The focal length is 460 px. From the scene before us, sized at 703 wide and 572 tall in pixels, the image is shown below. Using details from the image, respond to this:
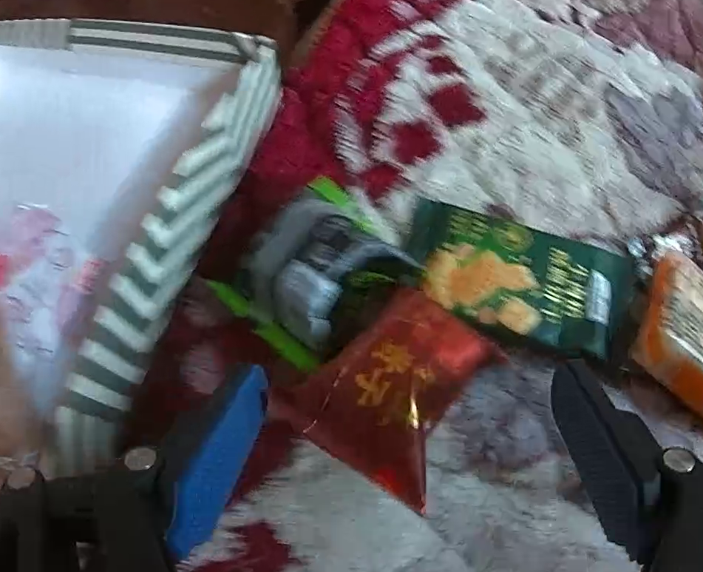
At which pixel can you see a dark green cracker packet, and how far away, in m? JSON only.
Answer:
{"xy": [518, 284], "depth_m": 0.157}

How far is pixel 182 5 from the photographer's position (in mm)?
226

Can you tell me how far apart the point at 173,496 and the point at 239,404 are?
0.104ft

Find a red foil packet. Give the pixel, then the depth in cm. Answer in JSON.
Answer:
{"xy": [392, 388], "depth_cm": 11.2}

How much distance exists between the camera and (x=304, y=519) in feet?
0.452

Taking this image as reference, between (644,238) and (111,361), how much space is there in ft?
0.718

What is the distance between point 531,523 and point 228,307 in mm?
135

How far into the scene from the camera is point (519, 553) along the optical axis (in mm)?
131

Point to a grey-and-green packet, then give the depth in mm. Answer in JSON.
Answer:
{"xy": [311, 269], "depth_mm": 135}

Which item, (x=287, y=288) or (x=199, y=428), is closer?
(x=199, y=428)

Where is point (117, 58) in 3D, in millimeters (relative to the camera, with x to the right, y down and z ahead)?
(-120, -108, 184)

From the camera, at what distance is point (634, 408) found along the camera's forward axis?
0.469ft

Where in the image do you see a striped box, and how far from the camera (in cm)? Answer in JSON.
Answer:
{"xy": [171, 240], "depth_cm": 13.5}

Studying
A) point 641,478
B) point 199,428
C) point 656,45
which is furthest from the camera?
point 656,45

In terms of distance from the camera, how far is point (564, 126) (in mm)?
205

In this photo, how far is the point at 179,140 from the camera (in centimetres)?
17.8

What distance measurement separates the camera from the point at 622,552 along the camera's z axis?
12.8cm

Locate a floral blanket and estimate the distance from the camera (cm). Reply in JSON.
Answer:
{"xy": [562, 47], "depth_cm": 23.4}

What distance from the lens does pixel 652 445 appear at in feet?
0.230

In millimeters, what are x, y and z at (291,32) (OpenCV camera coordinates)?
(-38, -143, 231)

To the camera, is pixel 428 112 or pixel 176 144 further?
pixel 428 112
